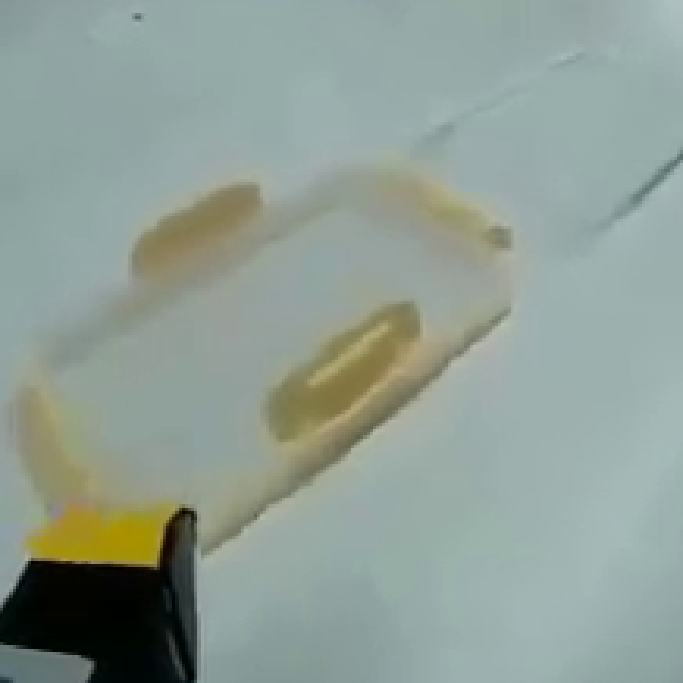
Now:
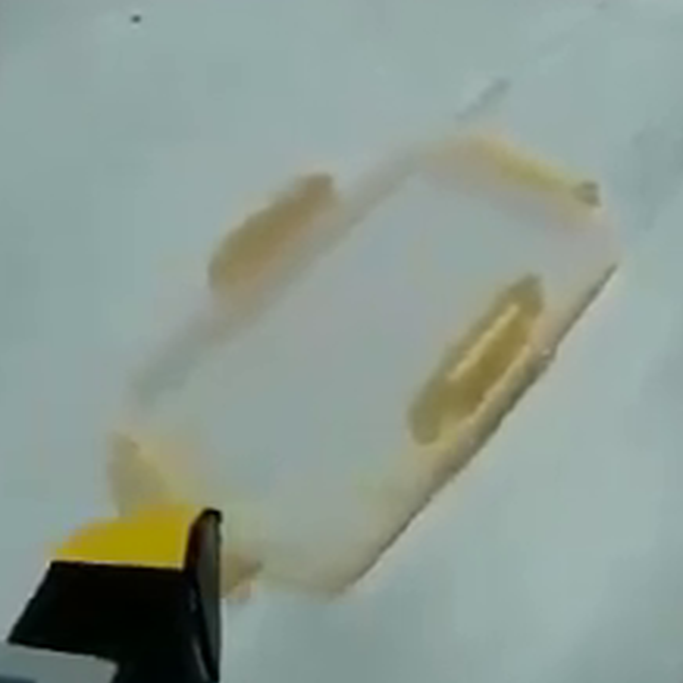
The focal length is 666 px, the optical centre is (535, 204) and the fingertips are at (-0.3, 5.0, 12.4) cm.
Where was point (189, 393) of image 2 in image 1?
[93, 364]
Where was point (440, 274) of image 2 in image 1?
[341, 291]
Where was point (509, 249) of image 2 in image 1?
[408, 277]
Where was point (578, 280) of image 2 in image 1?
[469, 316]
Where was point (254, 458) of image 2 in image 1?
[141, 431]
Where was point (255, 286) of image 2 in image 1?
[172, 278]
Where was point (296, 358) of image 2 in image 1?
[193, 348]
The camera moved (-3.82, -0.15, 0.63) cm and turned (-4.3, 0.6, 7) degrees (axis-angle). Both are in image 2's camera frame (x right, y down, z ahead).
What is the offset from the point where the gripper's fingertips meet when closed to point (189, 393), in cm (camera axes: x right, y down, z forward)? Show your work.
Match in image 1: (93, 364)
Lens distortion: too large to triangulate
Depth by eye ≈ 20.3 cm
Right of the camera ≈ -12.1 cm
Down from the camera ≈ 6.6 cm
From the fingertips = (right, down, depth) - fingertips = (-12.1, 6.6, 20.3) - (-0.3, 5.0, 12.4) = (-11.8, 1.6, 7.9) cm
Between the fingers? no
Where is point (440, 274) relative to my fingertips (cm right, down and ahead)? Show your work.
Match in image 1: (341, 291)
Lens distortion: small
Corrected for the turn = (341, 291) rotated by (4.3, -0.6, -7) degrees = (344, 264)
Disparity in x = 344 - 440 = -96 px
Pixels from centre = 344 - 535 = -191 px
Depth = (focal length × move right - pixels from centre × move ahead) / disparity = (666 × (-3.82) - (-191) × 0.63) / (-96) = (-2544.12 - (-120.33)) / (-96) = -2423.79 / (-96) = 25.2 cm
Right of the camera = (x - centre x) × depth / focal length = (440 - 535) × 25.2 / 666 = -3.6 cm
Down from the camera = (y - centre y) × depth / focal length = (274 - 204) × 25.2 / 666 = 2.6 cm
From the fingertips = (right, down, depth) - fingertips = (-3.6, 2.6, 25.2) - (-0.3, 5.0, 12.4) = (-3.3, -2.4, 12.8) cm
Between the fingers? no
